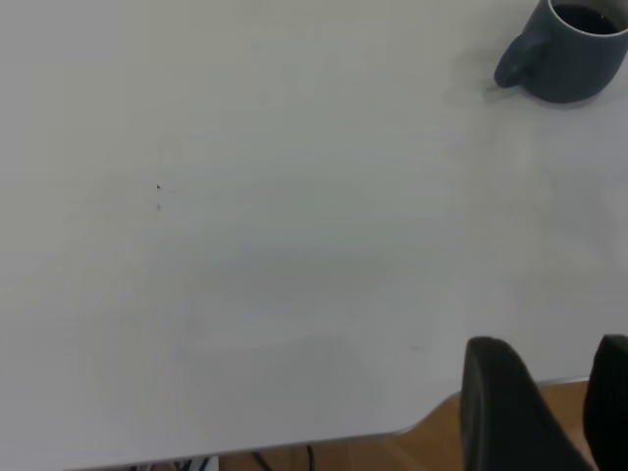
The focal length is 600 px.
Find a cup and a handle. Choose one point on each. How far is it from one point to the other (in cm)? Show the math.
Cup: pixel (567, 53), depth ≈ 52.0 cm
Handle: pixel (524, 51), depth ≈ 52.6 cm
Offset across the image ≈ 3.5 cm
Depth offset = 52.6 - 52.0 = 0.6 cm
Distance = sqrt(offset across the image^2 + depth offset^2) = sqrt(3.5^2 + 0.6^2) = 3.6 cm
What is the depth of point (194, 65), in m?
0.599
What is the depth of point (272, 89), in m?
0.585
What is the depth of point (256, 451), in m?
0.442
